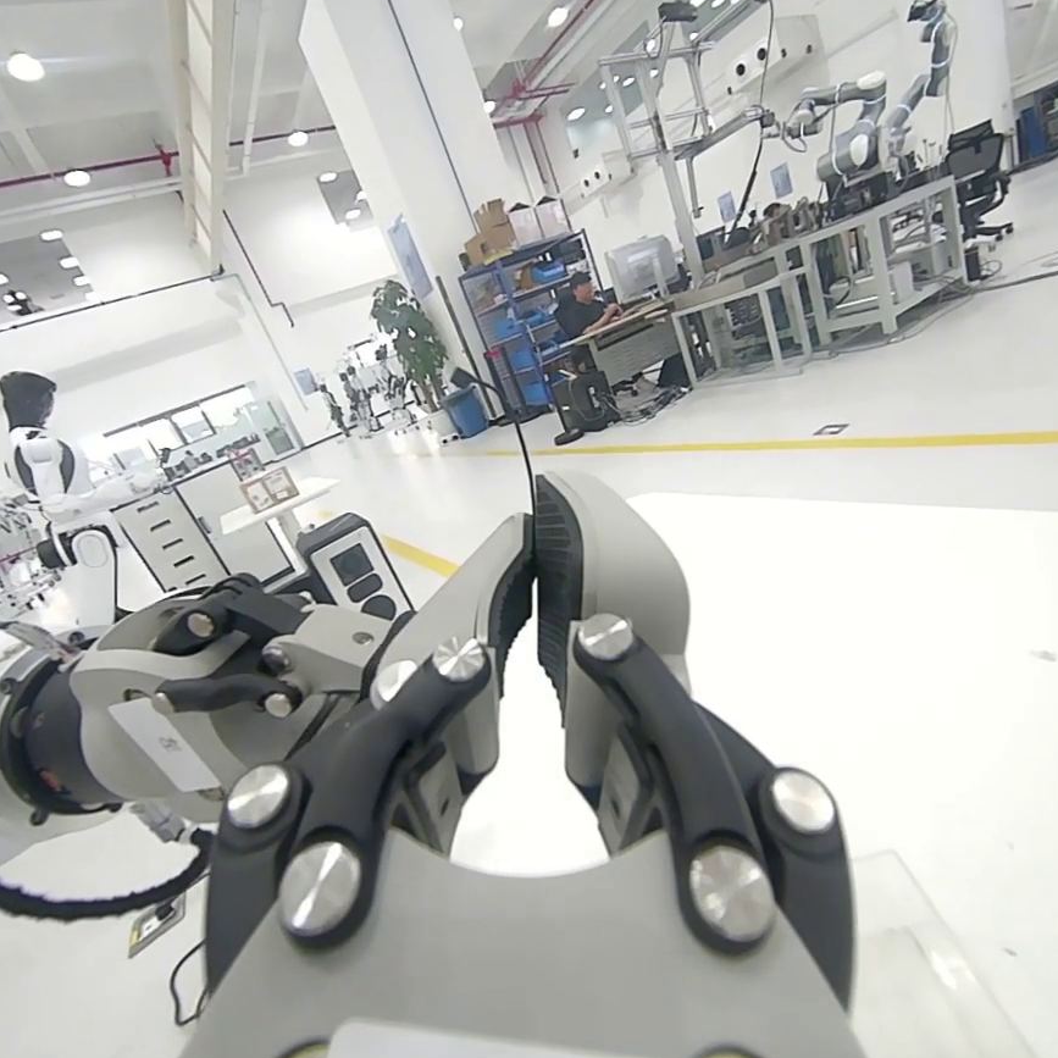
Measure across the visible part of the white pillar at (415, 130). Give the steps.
True span ≈ 117.3 cm
Endpoints: (350, 157), (482, 104)
Span in pixels = √((482 − 350)² + (157 − 104)²) = 142 px
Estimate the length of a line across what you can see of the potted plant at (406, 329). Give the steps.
True span ≈ 121.3 cm
Endpoints: (381, 285), (442, 390)
Span in pixels = √((442 − 381)² + (390 − 285)²) = 121 px
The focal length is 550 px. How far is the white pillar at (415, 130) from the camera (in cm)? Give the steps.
Distance = focal length × true span ÷ span in pixels = 550 × 117.3 ÷ 142 = 454.3 cm
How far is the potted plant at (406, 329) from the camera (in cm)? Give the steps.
Distance = focal length × true span ÷ span in pixels = 550 × 121.3 ÷ 121 = 551.4 cm
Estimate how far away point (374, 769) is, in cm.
7.0
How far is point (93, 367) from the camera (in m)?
5.951
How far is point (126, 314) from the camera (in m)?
6.103
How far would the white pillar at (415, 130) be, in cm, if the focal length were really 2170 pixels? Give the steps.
Distance = focal length × true span ÷ span in pixels = 2170 × 117.3 ÷ 142 = 1792.5 cm
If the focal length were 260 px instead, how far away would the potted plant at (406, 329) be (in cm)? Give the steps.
Distance = focal length × true span ÷ span in pixels = 260 × 121.3 ÷ 121 = 260.6 cm
